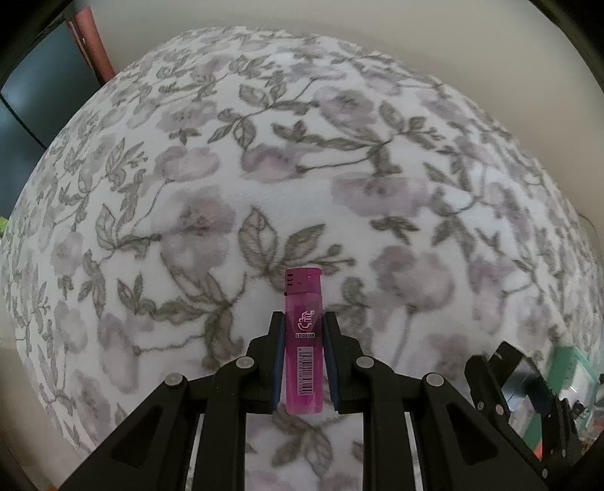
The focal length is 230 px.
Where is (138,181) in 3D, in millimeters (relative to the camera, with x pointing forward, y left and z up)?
(163, 146, 71)

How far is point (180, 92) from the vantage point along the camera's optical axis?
0.20m

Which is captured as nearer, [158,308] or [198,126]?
[158,308]

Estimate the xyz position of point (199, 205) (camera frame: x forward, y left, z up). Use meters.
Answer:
(0.145, 0.069, 0.037)

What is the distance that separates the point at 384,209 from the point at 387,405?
131 mm

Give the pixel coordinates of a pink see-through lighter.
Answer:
(304, 340)

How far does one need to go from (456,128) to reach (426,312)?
21.6 centimetres

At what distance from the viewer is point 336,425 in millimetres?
117

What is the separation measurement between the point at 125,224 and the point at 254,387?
169mm

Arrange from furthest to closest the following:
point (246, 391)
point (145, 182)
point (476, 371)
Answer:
point (145, 182) > point (476, 371) > point (246, 391)

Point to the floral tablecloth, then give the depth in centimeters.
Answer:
[264, 189], 14.5 centimeters

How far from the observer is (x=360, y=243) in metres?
0.15

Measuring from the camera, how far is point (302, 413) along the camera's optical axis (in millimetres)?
101

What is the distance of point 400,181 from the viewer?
0.486 feet

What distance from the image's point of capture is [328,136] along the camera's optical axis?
0.18 meters

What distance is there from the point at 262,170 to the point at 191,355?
0.14m

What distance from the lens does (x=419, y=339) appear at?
133mm

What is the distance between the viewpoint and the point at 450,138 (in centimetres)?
18.4

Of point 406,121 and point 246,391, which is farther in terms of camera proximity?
point 406,121
